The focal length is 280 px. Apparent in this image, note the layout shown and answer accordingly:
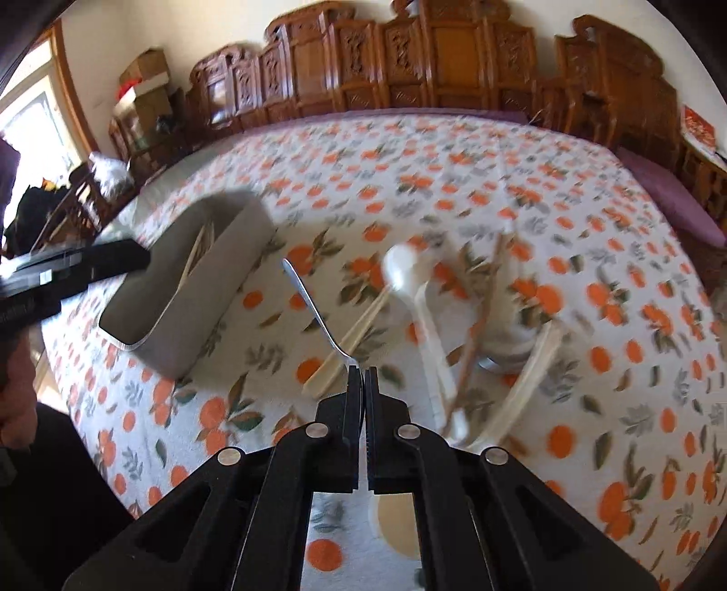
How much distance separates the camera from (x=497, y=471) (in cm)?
6.0

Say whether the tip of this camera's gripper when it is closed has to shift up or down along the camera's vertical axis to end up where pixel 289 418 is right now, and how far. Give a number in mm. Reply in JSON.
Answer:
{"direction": "down", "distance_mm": 34}

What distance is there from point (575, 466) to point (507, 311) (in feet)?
0.391

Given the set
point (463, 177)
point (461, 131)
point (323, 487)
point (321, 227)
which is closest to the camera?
point (323, 487)

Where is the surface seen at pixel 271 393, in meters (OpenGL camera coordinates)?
(-0.062, -0.058, -0.177)

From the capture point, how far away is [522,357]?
15.5 centimetres

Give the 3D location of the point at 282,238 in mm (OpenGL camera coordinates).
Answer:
(-85, 73, -286)

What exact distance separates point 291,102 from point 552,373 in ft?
5.190

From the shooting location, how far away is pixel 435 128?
0.456m

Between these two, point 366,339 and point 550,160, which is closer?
point 366,339

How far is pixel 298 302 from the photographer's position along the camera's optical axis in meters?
0.224

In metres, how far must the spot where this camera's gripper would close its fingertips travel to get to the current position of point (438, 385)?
0.053

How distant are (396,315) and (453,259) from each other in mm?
74

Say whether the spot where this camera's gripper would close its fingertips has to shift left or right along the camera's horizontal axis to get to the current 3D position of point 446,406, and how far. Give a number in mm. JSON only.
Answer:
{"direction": "right", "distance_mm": 48}

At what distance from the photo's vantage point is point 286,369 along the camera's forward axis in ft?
0.614

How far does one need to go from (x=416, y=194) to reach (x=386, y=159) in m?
0.122

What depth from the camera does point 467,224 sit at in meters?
0.251

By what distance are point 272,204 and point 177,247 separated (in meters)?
0.137

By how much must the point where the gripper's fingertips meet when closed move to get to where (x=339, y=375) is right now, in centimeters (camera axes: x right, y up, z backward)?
(-1.6, -0.8, -4.8)

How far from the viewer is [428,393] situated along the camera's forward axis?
160 millimetres

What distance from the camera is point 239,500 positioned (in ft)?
0.184

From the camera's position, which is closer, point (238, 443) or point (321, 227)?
point (238, 443)

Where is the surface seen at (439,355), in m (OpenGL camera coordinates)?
(0.046, -0.029, -0.162)

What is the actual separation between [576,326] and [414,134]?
0.433 m

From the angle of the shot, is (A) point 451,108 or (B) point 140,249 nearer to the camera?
(B) point 140,249

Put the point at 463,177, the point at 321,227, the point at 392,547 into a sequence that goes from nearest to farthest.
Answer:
the point at 392,547, the point at 321,227, the point at 463,177

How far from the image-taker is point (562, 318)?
0.170 m
